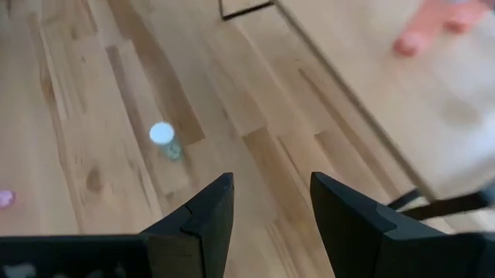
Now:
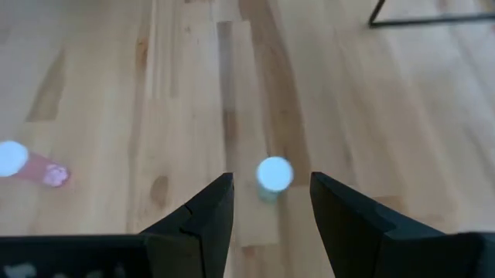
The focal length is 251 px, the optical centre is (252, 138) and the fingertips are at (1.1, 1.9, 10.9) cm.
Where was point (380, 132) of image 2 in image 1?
[244, 90]
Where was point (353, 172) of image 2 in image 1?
[230, 122]
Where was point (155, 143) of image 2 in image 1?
[80, 150]
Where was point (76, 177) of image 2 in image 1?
[20, 194]
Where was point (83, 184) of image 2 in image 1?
[29, 197]
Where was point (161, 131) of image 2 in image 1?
[82, 140]
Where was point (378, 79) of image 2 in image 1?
[236, 55]
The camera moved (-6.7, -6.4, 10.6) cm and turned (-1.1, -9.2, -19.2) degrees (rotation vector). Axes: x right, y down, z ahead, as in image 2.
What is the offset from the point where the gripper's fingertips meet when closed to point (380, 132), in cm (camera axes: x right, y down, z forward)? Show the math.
Match in image 1: (244, 90)
Lens distortion: small
Corrected for the turn = (244, 90) rotated by (1.1, 9.2, 19.2) degrees = (301, 91)
Parallax in x = 301 - 380 = -79 px
Pixels from centre = 301 - 252 = 49 px
Depth = (focal length × move right - pixels from centre × move ahead) / parallax = (251 × (-6.7) - 49 × 10.6) / (-79) = (-1681.7 - 519.4) / (-79) = -2201.1 / (-79) = 27.9 cm
Right of the camera = (x - centre x) × depth / focal length = (380 - 252) × 27.9 / 251 = 14.2 cm
Down from the camera = (y - centre y) × depth / focal length = (132 - 138) × 27.9 / 251 = -0.7 cm
Offset = (right, down, depth) - fingertips = (14.2, -0.7, 27.9) - (1.1, 1.9, 10.9) = (13.1, -2.6, 17.0) cm
If I closed now, would that point be between the fingertips? no
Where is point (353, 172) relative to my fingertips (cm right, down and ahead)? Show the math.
Match in image 1: (230, 122)
Lens distortion: small
Corrected for the turn = (230, 122) rotated by (1.1, 9.2, 19.2) degrees = (277, 118)
Parallax in x = 277 - 353 = -76 px
Pixels from centre = 277 - 252 = 25 px
Depth = (focal length × move right - pixels from centre × move ahead) / parallax = (251 × (-6.7) - 25 × 10.6) / (-76) = (-1681.7 - 265) / (-76) = -1946.7 / (-76) = 25.6 cm
Right of the camera = (x - centre x) × depth / focal length = (353 - 252) × 25.6 / 251 = 10.3 cm
Down from the camera = (y - centre y) × depth / focal length = (172 - 138) × 25.6 / 251 = 3.5 cm
Offset = (right, down, depth) - fingertips = (10.3, 3.5, 25.6) - (1.1, 1.9, 10.9) = (9.2, 1.6, 14.7) cm
If I closed now, would that point be between the fingertips? no
